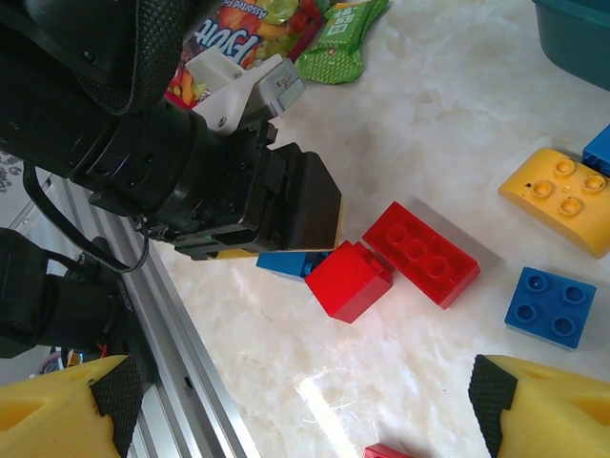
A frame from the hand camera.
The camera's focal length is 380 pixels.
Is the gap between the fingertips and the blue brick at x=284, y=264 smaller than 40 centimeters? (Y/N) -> Y
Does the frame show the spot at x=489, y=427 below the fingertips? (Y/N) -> Y
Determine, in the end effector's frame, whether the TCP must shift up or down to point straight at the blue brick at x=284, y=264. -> down
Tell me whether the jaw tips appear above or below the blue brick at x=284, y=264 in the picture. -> below
